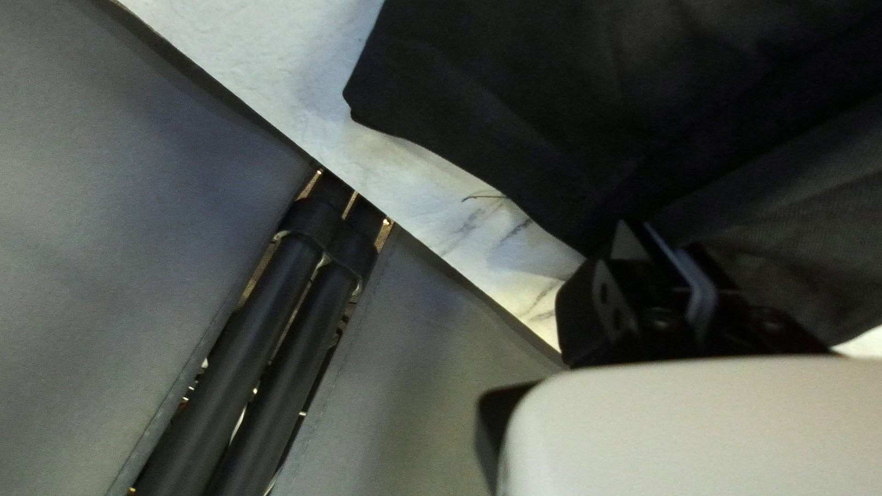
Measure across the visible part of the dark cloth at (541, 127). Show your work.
Actual size: about 13.2 cm
Endpoints: (373, 127), (814, 127)
Size in the image = 814 - 373 = 441 px
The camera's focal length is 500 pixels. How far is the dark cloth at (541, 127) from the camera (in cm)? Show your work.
Distance from the camera = focal length * actual size / size in the image = 500 * 13.2 / 441 = 15.0 cm
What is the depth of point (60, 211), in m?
0.169
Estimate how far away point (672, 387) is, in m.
0.078
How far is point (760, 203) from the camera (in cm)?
14.0
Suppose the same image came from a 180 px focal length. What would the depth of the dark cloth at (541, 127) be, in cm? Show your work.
Distance from the camera = focal length * actual size / size in the image = 180 * 13.2 / 441 = 5.4 cm
